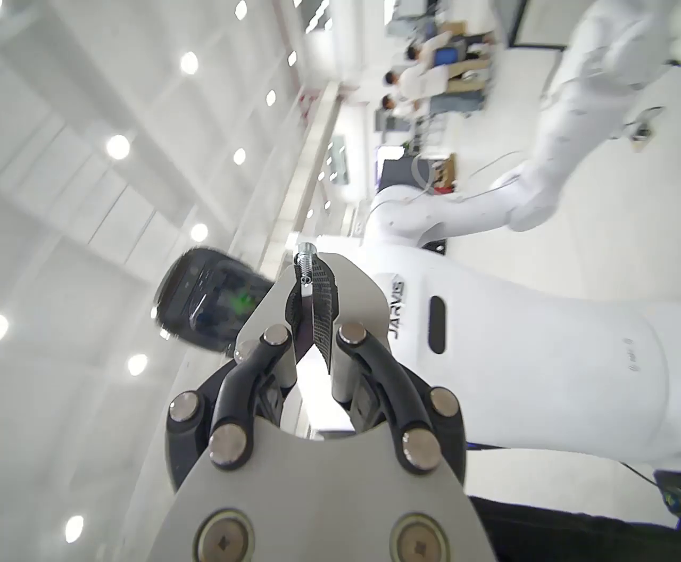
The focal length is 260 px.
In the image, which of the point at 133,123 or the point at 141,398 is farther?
the point at 141,398

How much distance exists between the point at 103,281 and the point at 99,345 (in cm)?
85.4

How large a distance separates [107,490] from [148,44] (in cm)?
617.1

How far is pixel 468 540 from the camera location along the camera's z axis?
1.69 inches

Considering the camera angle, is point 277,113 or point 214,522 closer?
point 214,522

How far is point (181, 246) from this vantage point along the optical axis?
432.5cm

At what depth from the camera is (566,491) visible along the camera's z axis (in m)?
1.201

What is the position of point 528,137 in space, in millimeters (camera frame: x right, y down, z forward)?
(1663, -1104, 2005)

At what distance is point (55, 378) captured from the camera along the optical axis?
2.840 metres

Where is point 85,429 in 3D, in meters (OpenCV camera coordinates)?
(-3.150, 2.069, 3.100)

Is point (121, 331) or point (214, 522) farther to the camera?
point (121, 331)

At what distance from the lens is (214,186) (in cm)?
463.0

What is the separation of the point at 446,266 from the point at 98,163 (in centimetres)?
433.6

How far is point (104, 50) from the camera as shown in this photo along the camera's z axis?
9.096ft

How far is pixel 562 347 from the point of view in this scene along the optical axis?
27.4cm

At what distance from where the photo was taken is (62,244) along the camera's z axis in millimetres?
2865

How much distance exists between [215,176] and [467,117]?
4.197 metres

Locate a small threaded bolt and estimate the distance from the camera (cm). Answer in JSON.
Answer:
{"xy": [305, 259], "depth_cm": 12.3}
